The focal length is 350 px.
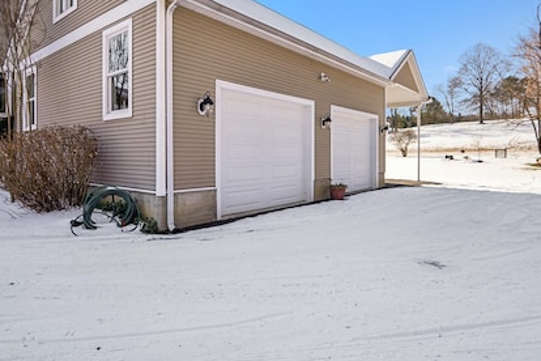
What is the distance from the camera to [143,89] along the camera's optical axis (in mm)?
5828

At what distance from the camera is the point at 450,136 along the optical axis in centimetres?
3811

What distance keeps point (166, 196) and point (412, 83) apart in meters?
11.6

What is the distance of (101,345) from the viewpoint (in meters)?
2.45

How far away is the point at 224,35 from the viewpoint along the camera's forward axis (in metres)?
6.36

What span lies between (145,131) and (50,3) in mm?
5751

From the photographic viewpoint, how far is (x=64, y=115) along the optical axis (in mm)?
8188

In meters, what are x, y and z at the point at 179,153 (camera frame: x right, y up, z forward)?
(-1.49, 0.46, 5.76)

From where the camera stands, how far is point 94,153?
674cm

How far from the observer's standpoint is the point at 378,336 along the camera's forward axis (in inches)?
100

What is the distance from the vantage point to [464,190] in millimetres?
10725

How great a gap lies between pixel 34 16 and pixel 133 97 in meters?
4.86

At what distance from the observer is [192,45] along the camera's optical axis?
5847mm

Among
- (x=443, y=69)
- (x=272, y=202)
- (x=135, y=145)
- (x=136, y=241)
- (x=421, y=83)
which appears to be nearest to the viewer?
(x=136, y=241)

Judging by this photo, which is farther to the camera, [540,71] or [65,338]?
[540,71]

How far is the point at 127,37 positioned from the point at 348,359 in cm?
622

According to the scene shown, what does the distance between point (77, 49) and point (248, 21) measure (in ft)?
13.2

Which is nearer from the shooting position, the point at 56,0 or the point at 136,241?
the point at 136,241

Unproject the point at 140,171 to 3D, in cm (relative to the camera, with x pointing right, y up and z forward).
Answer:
(-222, 16, 603)

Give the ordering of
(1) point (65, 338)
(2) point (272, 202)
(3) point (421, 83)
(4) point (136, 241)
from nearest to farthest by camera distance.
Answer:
(1) point (65, 338)
(4) point (136, 241)
(2) point (272, 202)
(3) point (421, 83)

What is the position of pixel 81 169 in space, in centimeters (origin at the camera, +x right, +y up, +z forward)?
(-352, 23, 660)

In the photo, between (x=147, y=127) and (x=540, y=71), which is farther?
(x=540, y=71)

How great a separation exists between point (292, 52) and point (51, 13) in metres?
6.10
